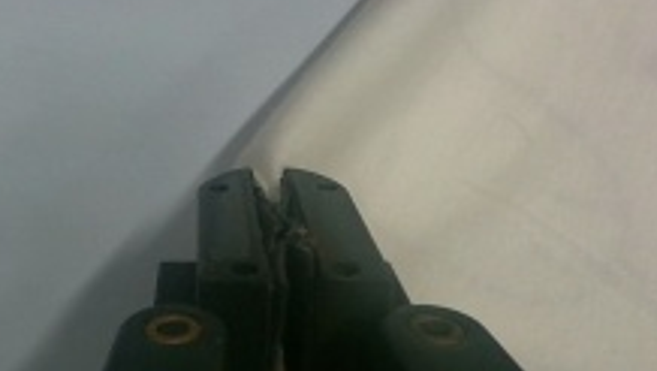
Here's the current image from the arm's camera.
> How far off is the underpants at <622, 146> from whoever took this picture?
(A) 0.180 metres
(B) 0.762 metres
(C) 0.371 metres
A
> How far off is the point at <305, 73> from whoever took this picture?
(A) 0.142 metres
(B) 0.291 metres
A
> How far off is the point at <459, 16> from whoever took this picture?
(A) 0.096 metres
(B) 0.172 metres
B
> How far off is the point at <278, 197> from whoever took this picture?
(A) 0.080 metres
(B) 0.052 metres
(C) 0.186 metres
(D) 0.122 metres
D
